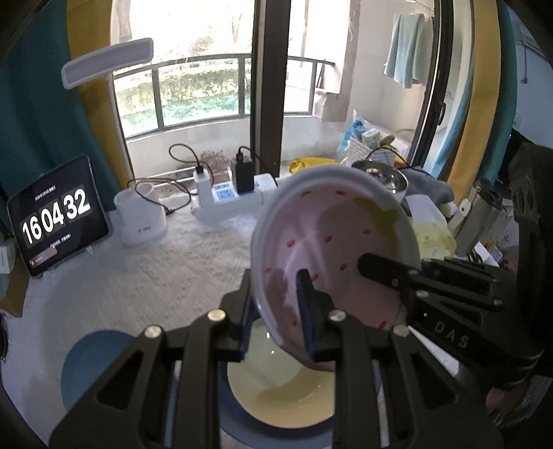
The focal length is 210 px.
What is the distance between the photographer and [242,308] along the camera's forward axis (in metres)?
0.09

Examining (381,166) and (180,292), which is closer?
(180,292)

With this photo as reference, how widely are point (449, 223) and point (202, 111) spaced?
5.617 ft

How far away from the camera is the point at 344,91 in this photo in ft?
6.07

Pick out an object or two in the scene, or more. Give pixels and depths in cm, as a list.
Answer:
- pink bowl (331,241): 15.6 cm

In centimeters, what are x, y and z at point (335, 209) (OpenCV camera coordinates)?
(4.3, -1.0, 14.8)

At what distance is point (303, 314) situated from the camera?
0.286ft

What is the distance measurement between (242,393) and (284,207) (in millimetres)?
221

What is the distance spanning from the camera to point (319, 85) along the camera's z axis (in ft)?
6.46

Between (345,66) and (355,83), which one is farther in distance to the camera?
(355,83)

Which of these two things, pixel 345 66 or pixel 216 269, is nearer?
pixel 216 269

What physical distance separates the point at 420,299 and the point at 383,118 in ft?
8.95

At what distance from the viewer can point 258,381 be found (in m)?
0.20

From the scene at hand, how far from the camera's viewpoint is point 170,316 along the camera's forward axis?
25.0 centimetres

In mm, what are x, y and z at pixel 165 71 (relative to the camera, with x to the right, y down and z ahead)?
(-812, -1120, 1112)

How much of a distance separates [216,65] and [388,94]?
1925 mm

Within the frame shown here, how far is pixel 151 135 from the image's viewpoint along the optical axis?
1.36 meters

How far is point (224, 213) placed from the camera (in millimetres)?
417
